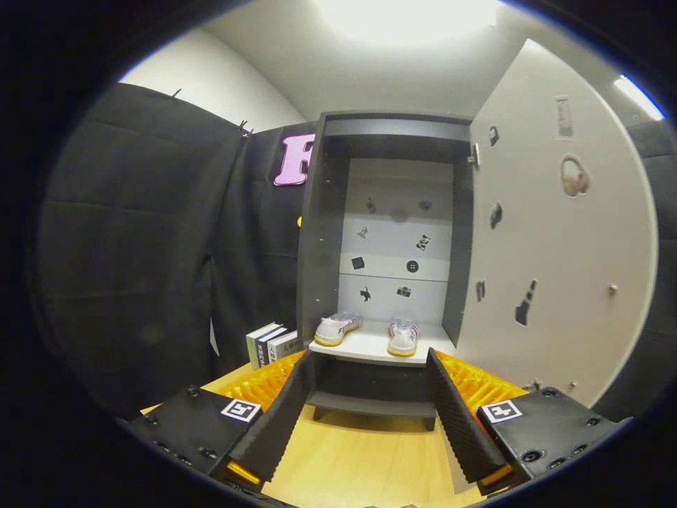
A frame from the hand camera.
**Question:** How far is the cabinet shelf near [370, 347] from me, looking through this camera? Reply in plain English.
**Answer:** Its depth is about 47.1 centimetres.

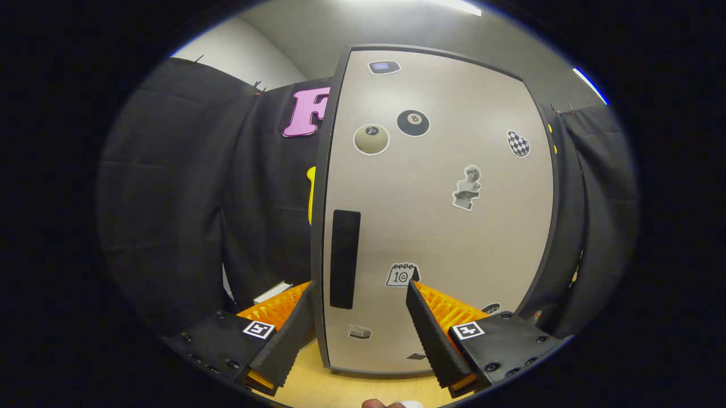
**Question:** How far is the flat beige sticker-covered cabinet door near [437, 226] from me, looking through this camera? Reply in plain English.
**Answer:** Its depth is about 21.3 centimetres.

